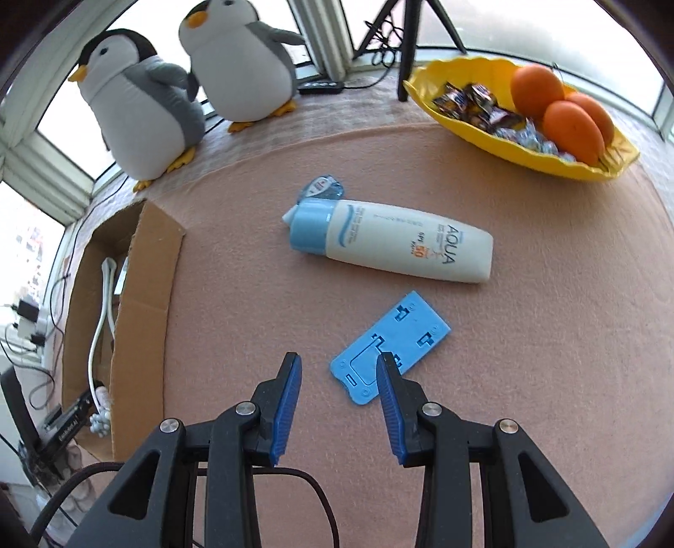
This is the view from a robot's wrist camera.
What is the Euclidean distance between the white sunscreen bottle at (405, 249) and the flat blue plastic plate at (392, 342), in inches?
The vector from the white sunscreen bottle at (405, 249) to the flat blue plastic plate at (392, 342) has a length of 2.4 inches.
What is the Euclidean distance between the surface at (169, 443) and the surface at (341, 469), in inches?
The vector from the surface at (169, 443) to the surface at (341, 469) has a length of 5.1 inches.
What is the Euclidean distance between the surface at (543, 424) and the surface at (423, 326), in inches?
The vector from the surface at (543, 424) to the surface at (423, 326) has a length of 4.7 inches.
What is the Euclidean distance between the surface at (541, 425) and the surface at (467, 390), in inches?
The vector from the surface at (541, 425) to the surface at (467, 390) has a length of 2.7 inches.
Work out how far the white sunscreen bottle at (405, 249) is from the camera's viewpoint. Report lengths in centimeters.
In camera coordinates, the white sunscreen bottle at (405, 249) has a depth of 16.3 centimeters.
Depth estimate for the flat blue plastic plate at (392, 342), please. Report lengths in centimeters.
The estimated depth of the flat blue plastic plate at (392, 342) from the camera is 16.4 centimeters.
